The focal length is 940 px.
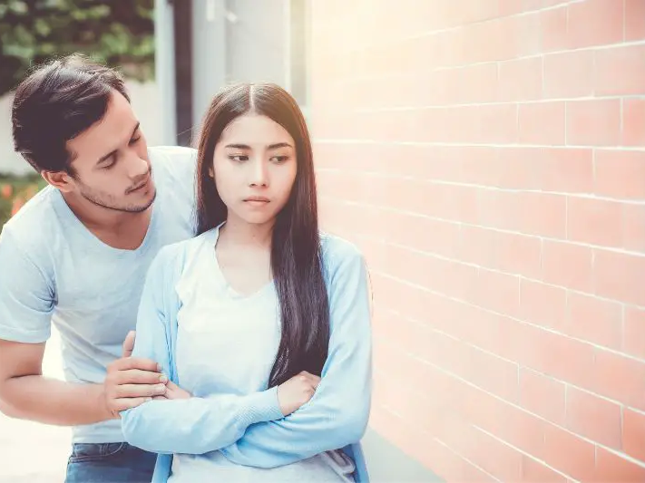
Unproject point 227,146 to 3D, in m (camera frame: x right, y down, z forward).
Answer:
(-0.21, -0.21, 2.06)

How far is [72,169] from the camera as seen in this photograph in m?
2.58

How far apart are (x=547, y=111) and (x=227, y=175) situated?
32.7 inches

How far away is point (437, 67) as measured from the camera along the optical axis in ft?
9.56

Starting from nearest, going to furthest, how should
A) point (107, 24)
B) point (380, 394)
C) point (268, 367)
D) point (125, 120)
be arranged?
point (268, 367) → point (125, 120) → point (380, 394) → point (107, 24)

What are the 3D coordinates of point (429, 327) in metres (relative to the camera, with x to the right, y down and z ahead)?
(0.35, 0.28, 3.08)

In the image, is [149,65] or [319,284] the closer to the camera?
[319,284]

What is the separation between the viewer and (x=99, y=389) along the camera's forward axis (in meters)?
2.51

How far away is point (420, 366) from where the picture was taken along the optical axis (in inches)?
125

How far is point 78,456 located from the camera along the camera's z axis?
281cm

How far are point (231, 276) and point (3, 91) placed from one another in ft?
31.6

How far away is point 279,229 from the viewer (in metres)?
2.14

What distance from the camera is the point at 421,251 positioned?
309 centimetres

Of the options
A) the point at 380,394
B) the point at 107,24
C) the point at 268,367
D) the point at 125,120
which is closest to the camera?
the point at 268,367

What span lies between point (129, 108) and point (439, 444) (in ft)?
4.76

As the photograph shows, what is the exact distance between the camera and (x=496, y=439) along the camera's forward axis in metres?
2.70

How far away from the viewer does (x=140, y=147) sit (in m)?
2.59

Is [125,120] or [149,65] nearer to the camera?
[125,120]

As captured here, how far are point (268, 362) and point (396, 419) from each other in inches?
59.0

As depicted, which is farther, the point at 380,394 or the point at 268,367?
the point at 380,394

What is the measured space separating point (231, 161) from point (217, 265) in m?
0.24

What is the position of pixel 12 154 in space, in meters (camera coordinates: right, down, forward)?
(-3.67, -1.03, 11.15)

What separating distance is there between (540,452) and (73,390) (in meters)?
1.26
